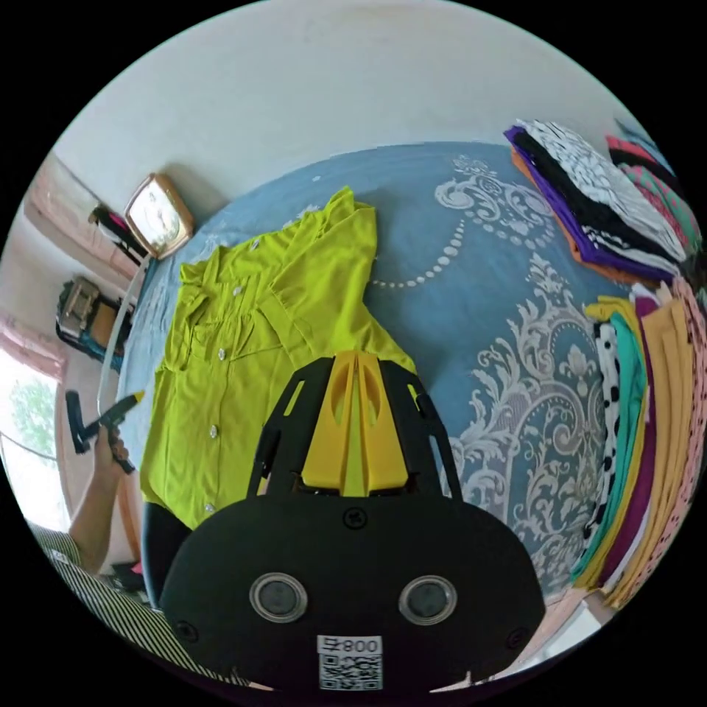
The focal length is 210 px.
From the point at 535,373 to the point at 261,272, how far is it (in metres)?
0.492

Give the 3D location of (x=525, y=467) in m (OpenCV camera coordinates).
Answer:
(0.189, 0.121, 0.164)

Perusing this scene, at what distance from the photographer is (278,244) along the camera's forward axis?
1.276ft

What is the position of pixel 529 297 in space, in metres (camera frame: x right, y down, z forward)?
(0.235, -0.083, 0.213)

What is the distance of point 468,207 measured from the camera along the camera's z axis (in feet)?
0.934

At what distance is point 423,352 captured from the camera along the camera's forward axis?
24.3cm

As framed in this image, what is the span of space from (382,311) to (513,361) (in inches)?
7.14

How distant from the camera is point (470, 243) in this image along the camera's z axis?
26.4cm

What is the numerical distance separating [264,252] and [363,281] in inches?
11.16

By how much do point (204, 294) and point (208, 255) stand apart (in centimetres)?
22.8

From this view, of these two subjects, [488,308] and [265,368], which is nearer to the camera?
[488,308]

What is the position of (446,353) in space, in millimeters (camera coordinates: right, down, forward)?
(108, -6, 233)

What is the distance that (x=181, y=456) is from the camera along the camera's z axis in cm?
31.9

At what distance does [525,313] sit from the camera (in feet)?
0.687

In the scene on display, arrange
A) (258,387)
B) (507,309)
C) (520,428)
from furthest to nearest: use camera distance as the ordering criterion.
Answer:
(258,387), (507,309), (520,428)

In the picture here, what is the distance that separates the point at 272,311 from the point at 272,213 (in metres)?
0.361

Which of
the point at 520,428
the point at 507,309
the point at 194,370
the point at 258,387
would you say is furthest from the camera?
the point at 194,370

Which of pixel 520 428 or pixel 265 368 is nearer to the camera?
pixel 520 428

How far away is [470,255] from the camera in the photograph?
25.8 centimetres

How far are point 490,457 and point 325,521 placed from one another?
0.218 m

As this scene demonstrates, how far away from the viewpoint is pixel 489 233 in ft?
0.850

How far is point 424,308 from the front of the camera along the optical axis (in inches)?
10.17

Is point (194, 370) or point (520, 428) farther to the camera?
point (194, 370)
